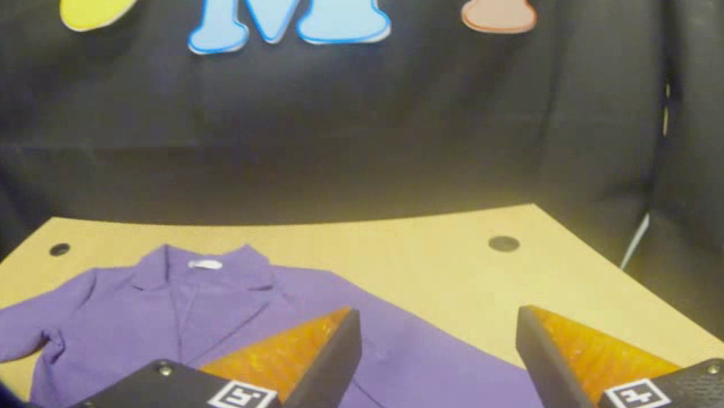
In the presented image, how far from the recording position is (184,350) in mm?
368

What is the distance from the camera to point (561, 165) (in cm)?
65.9

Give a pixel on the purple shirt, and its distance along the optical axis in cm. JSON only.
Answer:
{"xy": [190, 318], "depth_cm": 43.5}

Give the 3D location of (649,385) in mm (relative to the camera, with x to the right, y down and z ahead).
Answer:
(65, 57, 59)

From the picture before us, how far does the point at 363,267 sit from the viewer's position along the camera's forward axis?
55.2cm

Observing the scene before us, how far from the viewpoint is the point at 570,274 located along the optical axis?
1.547 feet

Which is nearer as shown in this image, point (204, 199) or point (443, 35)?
point (443, 35)

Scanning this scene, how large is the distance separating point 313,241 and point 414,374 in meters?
0.34

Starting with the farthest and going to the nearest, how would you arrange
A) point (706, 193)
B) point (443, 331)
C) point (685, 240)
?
point (685, 240)
point (706, 193)
point (443, 331)

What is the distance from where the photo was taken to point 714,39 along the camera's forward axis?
35.2 cm

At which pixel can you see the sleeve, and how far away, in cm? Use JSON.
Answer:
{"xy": [464, 399], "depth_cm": 30.6}

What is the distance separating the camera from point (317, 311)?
1.484 feet

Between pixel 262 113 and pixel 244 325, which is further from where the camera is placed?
pixel 262 113

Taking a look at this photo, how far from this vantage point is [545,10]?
1.733ft

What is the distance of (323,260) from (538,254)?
13.51 inches

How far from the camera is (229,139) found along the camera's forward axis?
61.7cm

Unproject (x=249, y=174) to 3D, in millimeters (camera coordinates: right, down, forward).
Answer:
(-209, -54, 648)

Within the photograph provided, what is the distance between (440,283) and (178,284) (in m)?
0.40

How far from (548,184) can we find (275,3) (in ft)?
2.18
